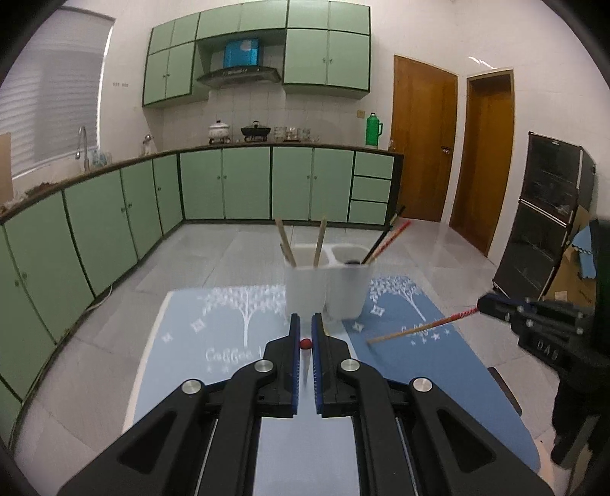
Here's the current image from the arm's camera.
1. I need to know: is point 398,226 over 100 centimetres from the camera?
yes
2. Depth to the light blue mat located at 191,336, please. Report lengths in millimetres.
357 millimetres
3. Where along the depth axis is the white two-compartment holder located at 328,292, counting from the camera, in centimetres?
38.8 centimetres
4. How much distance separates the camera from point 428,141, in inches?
88.4 inches
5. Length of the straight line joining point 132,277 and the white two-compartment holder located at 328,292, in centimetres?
154.8 centimetres
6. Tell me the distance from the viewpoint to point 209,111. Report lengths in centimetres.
210.7 centimetres
